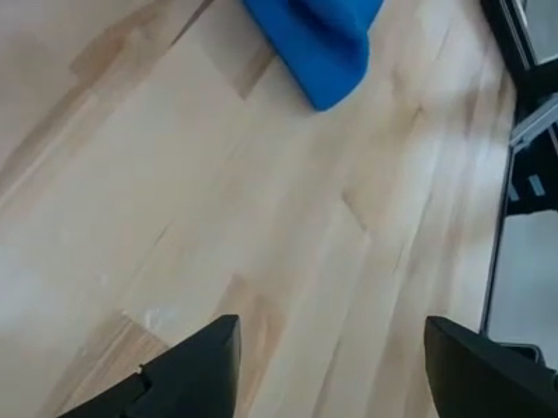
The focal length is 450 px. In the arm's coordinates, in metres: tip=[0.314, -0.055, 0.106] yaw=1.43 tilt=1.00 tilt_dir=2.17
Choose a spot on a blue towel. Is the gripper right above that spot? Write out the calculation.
Blue towel: at (313, 28)
Going straight down, the gripper lands at: (121, 349)
Error right in the picture ≈ 0.081 m
Error up in the picture ≈ 0.181 m
Picture right, in the arm's axes = (cos(yaw), sin(yaw)) = (cos(1.43), sin(1.43)) = (0.140, 0.990)
Picture up, in the arm's axes = (-sin(yaw), cos(yaw)) = (-0.990, 0.140)
Move = error right × picture right + error up × picture up = 0.081 × (0.140, 0.990) + 0.181 × (-0.990, 0.140) = (-0.168, 0.106) m
Goal = tip + move = (0.314, -0.055) + (-0.168, 0.106) = (0.146, 0.051) m
Distance to move = √((-0.168)² + 0.106²) = 0.199 m
Lined up (within 0.02 m)? 0.199 ≥ 0.02, so no
